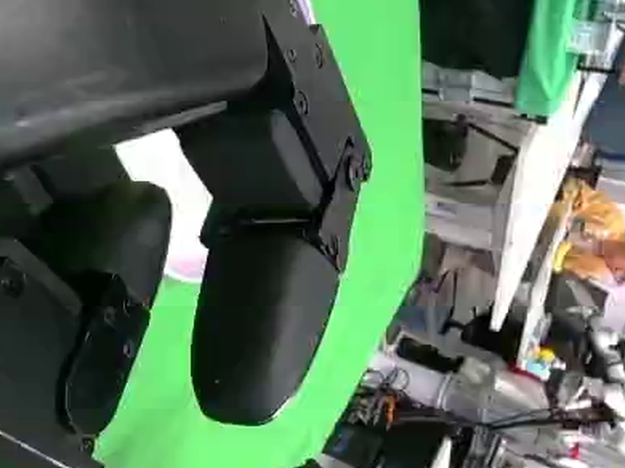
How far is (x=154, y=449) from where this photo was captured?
1.362 ft

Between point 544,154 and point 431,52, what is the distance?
1.245 ft

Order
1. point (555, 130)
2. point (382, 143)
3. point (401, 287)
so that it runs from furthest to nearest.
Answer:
point (555, 130), point (401, 287), point (382, 143)

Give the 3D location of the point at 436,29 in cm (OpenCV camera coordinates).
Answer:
(19.7, -32.8, 103.3)

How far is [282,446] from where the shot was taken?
61.2cm

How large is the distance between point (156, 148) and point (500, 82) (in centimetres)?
82.2

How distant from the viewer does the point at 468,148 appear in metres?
2.913

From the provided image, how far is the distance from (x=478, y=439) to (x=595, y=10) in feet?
6.327

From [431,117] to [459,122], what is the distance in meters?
0.109

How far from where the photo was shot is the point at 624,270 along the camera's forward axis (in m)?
2.695

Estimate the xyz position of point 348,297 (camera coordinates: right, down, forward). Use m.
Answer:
(0.037, 0.068, 0.672)

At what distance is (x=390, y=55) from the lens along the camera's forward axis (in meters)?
0.606

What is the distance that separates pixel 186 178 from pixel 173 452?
0.201m

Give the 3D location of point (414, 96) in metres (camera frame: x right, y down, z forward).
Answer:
(0.109, -0.148, 0.695)

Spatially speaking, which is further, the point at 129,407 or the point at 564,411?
the point at 564,411

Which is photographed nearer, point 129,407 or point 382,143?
point 129,407

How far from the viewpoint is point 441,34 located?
1.032m

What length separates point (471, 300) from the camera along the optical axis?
296.7 cm

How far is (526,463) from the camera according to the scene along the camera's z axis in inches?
103.81

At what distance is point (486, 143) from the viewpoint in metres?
2.919

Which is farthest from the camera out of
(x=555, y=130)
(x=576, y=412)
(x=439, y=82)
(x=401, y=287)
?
(x=576, y=412)

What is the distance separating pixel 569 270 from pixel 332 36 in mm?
2495
